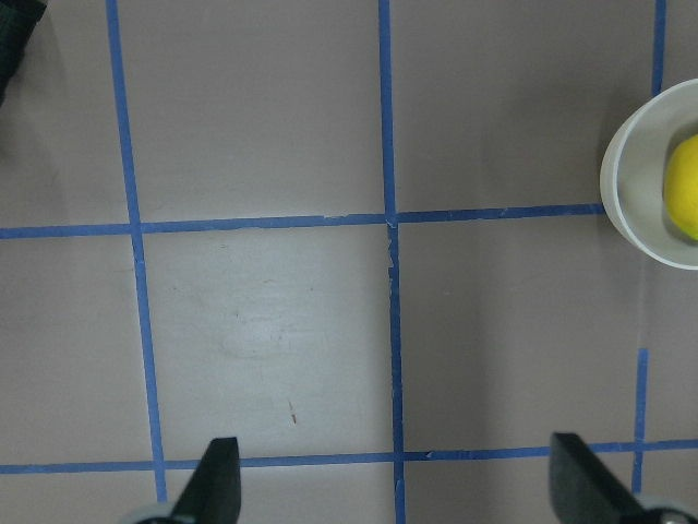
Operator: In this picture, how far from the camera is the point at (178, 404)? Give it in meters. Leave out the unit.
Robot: 0.499
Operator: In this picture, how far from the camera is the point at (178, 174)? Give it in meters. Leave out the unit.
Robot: 0.465
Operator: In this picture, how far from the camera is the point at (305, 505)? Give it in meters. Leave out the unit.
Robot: 0.514
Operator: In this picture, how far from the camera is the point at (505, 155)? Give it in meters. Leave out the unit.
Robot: 0.461
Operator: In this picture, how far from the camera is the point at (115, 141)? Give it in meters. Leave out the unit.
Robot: 0.460
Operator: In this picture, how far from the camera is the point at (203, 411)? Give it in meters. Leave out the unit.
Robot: 0.499
